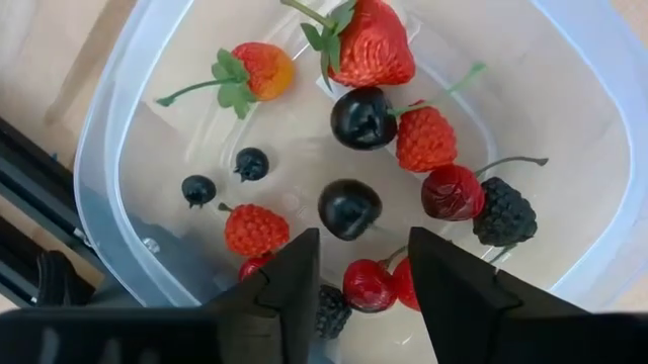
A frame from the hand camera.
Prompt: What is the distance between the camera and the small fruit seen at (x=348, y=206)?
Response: About 136 millimetres

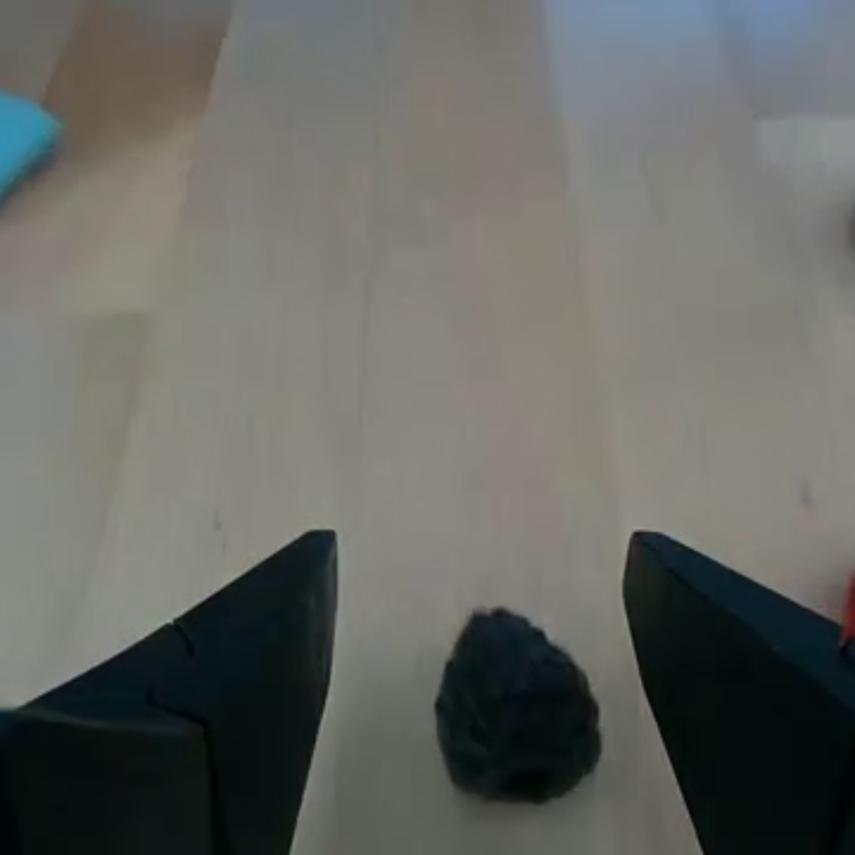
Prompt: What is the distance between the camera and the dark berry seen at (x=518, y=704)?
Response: About 111 millimetres

